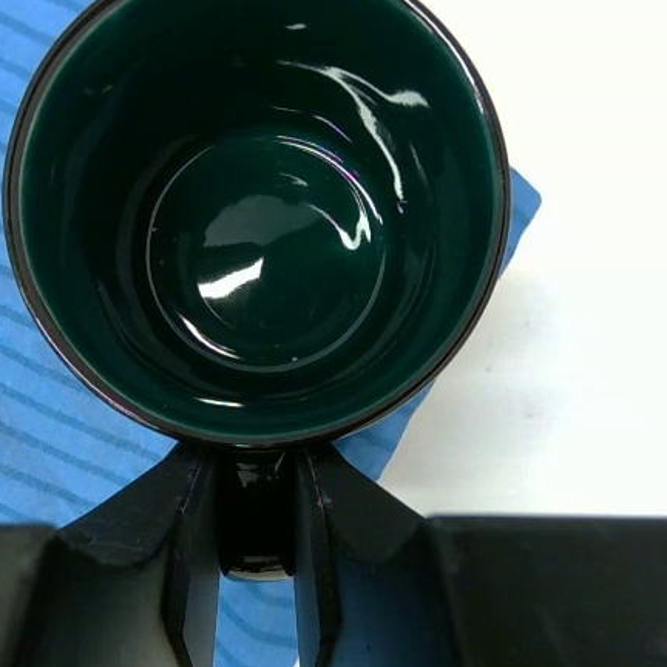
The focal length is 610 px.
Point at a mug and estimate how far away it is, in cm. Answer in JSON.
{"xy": [258, 203], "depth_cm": 14.6}
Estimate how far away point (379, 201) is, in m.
0.141
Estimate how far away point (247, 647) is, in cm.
19.2
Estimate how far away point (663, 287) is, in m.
0.197
